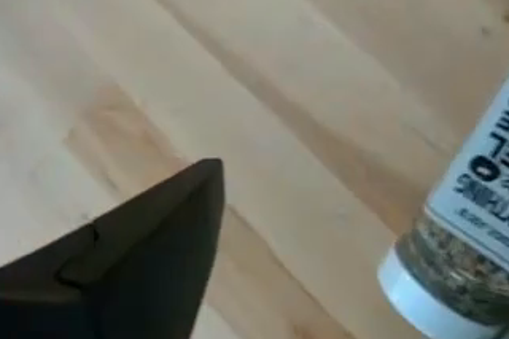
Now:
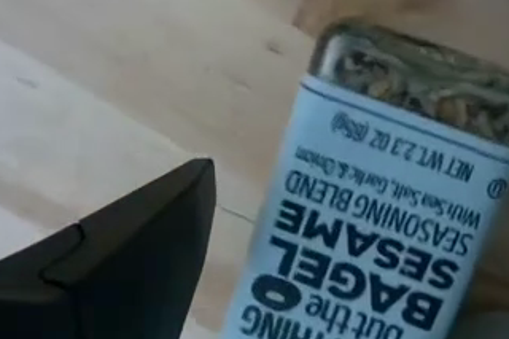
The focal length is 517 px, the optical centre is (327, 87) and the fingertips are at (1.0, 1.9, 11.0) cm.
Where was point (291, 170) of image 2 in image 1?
out of view
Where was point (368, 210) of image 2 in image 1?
out of view
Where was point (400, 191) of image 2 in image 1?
out of view
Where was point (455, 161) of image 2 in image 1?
out of view
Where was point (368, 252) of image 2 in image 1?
out of view
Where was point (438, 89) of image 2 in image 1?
out of view
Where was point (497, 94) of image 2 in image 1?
out of view
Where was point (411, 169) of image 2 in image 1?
out of view
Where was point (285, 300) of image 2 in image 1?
[489, 174]
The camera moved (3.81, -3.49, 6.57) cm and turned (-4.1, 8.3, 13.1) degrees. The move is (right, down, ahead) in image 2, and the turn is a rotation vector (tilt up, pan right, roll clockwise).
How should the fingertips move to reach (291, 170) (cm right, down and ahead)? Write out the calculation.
Same point in image 1: out of view, so can't triangulate
Depth: about 9.4 cm
Right of the camera = (x - centre x) * depth / focal length = (291 - 327) * 9.4 / 517 = -0.7 cm
Down from the camera = (y - centre y) * depth / focal length = (170 - 87) * 9.4 / 517 = 1.5 cm
Offset = (right, down, depth) - fingertips = (-0.7, 1.5, 9.4) - (1.0, 1.9, 11.0) = (-1.7, -0.4, -1.6) cm
Between the fingers? yes
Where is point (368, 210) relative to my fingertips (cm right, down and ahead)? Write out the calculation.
Same point in image 1: out of view, so can't triangulate
Depth: about 9.3 cm
Right of the camera = (x - centre x) * depth / focal length = (368 - 327) * 9.3 / 517 = 0.7 cm
Down from the camera = (y - centre y) * depth / focal length = (210 - 87) * 9.3 / 517 = 2.2 cm
Offset = (right, down, depth) - fingertips = (0.7, 2.2, 9.3) - (1.0, 1.9, 11.0) = (-0.3, 0.3, -1.7) cm
Between the fingers? yes
